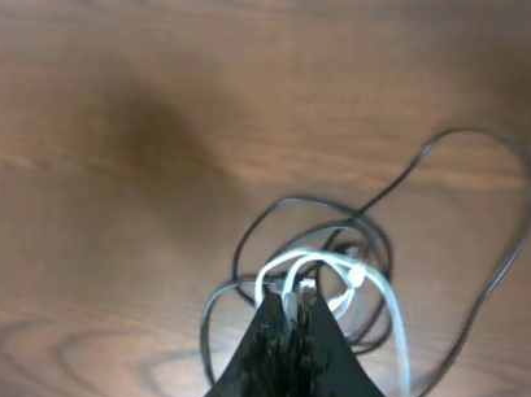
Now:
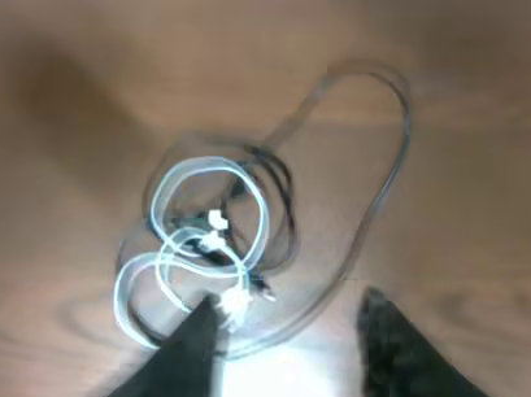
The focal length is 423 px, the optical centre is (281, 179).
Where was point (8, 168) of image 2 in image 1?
[108, 214]
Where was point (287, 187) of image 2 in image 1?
[387, 260]
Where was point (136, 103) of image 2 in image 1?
[234, 157]
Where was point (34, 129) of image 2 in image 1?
[135, 178]
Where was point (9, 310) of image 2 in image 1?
[94, 359]
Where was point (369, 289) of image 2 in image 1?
[482, 385]
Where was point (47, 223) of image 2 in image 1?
[138, 273]
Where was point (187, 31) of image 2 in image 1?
[289, 87]
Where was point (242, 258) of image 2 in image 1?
hidden
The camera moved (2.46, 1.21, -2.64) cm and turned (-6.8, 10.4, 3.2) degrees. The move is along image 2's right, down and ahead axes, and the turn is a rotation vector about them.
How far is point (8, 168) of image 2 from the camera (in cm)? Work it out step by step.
Match in image 1: (108, 214)
Lens distortion: small
With the camera's turn undone = (108, 214) rotated by (6.8, -10.4, -3.2) degrees = (12, 177)
Shift in y = 177 - 168 = 9 px, too small to triangulate
Depth by eye ≈ 48.2 cm
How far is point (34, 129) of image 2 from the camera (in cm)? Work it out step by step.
Match in image 1: (135, 178)
Lens distortion: small
With the camera's turn undone = (135, 178) rotated by (6.8, -10.4, -3.2) degrees = (40, 136)
Shift in y = 136 - 129 = 7 px, too small to triangulate
Depth by eye ≈ 48.4 cm
